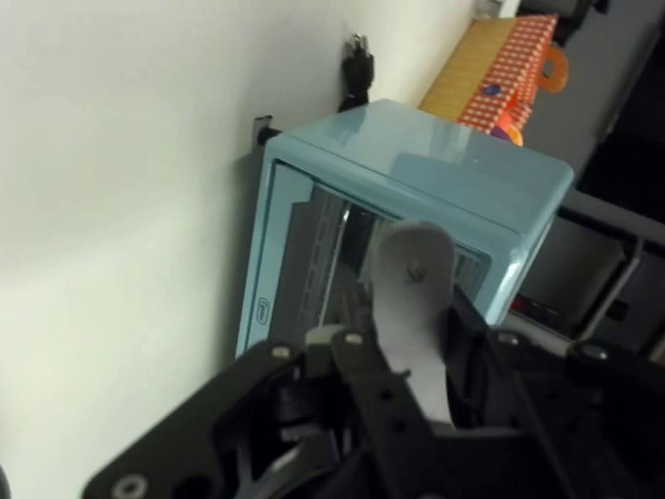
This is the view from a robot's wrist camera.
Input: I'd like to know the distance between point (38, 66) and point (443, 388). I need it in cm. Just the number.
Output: 20.3
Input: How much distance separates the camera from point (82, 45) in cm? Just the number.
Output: 21.9
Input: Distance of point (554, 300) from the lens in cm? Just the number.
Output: 335.3
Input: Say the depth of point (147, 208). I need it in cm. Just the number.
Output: 30.3
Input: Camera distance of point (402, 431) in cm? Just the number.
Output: 8.9
